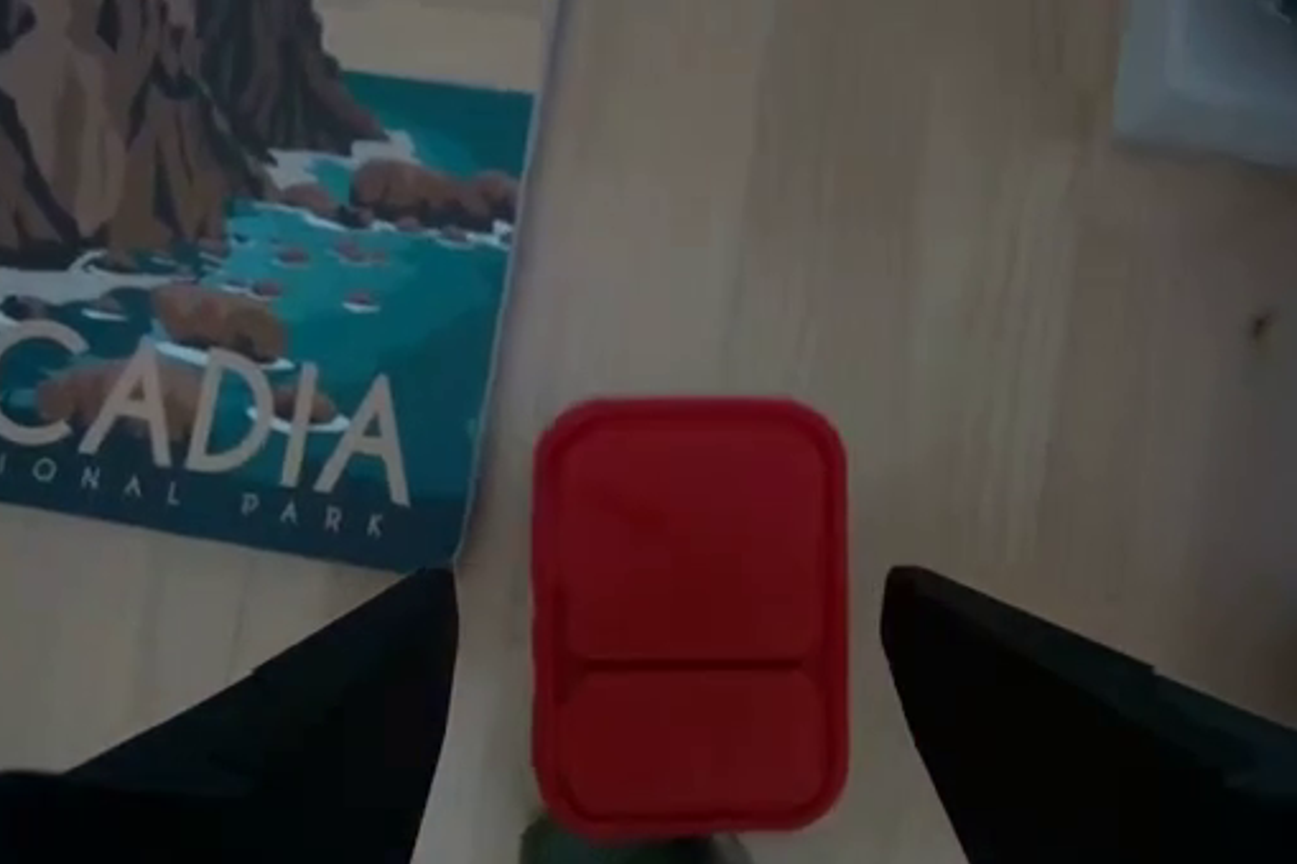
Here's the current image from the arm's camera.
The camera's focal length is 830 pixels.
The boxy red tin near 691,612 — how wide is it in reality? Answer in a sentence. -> The boxy red tin near 691,612 is approximately 46 mm in width.
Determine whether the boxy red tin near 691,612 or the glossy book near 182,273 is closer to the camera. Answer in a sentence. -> Between the glossy book near 182,273 and the boxy red tin near 691,612, the nearer to the camera turns out to be the boxy red tin.
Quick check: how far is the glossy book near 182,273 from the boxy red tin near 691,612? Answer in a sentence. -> The direct distance between the glossy book near 182,273 and the boxy red tin near 691,612 works out to 143 mm.
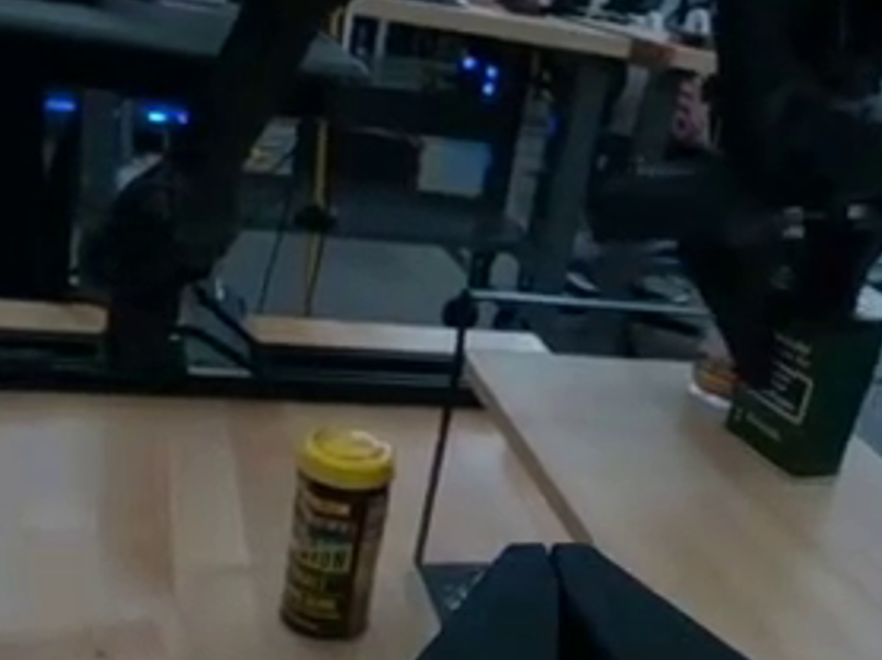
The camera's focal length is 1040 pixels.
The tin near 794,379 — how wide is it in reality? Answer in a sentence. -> The tin near 794,379 is approximately 45 mm in width.
